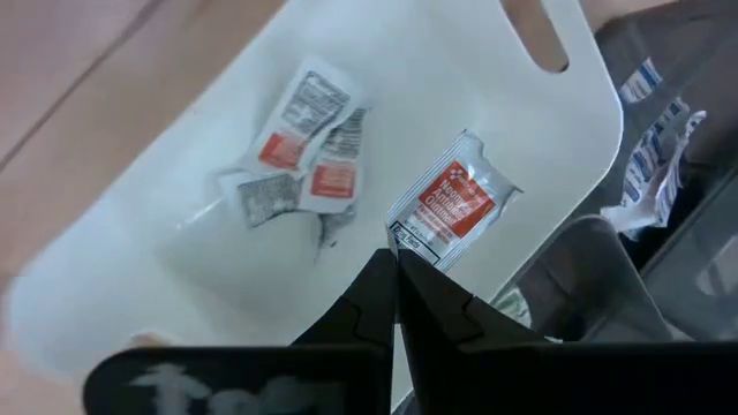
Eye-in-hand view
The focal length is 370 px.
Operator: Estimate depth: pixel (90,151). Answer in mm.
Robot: 158
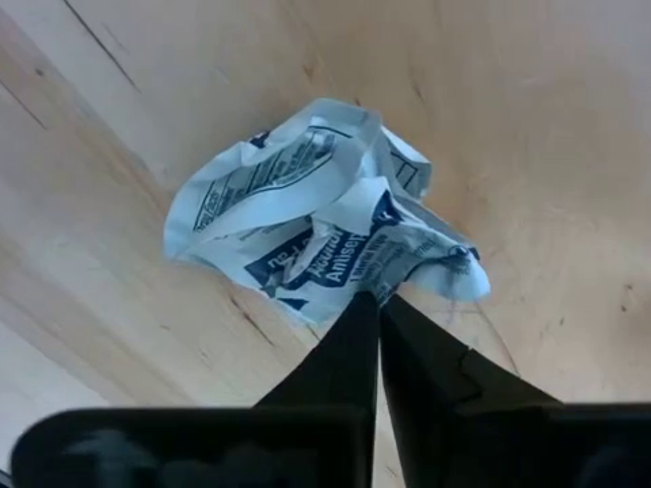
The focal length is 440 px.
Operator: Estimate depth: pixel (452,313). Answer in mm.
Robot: 106
